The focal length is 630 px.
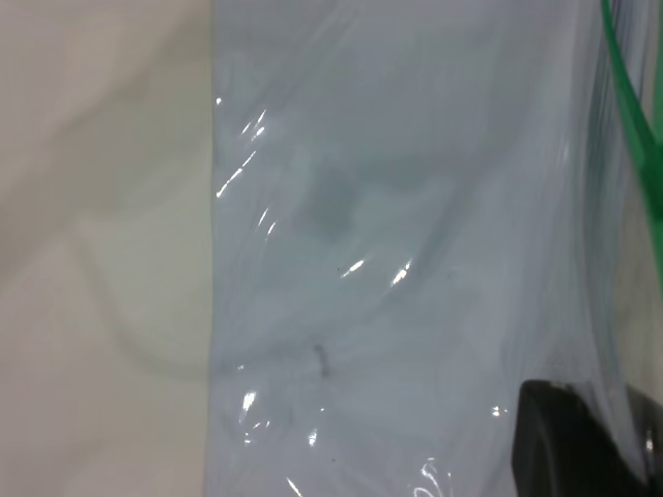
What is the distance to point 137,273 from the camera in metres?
0.303

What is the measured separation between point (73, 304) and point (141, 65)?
5.14 inches

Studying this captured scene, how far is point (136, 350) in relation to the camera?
11.47 inches

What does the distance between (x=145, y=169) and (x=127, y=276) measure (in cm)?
5.5

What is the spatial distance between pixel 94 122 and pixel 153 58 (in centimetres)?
4.8

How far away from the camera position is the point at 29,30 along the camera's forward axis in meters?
0.394

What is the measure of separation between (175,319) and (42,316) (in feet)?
0.288

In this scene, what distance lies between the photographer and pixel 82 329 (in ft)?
1.019

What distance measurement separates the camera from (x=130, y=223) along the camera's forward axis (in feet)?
1.028

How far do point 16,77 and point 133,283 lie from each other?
178 millimetres

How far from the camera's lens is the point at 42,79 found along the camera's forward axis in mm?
375

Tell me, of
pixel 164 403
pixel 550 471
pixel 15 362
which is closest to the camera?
pixel 550 471

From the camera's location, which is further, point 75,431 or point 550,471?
point 75,431

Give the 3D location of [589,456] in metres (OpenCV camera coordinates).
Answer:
(0.041, 0.031, 0.098)

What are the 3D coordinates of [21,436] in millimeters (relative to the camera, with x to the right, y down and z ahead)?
(-149, 90, 312)

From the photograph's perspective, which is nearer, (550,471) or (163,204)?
(550,471)

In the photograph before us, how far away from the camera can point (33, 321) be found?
32.9cm

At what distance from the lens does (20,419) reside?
0.315m

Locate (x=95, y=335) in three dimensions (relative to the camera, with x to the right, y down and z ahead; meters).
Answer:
(-0.111, 0.040, 0.305)

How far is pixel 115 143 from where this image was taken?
0.333 meters

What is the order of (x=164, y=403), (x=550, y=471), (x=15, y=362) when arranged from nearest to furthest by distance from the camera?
(x=550, y=471), (x=164, y=403), (x=15, y=362)

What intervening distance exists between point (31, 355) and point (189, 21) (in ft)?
0.621

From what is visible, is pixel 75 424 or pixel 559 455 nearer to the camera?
pixel 559 455
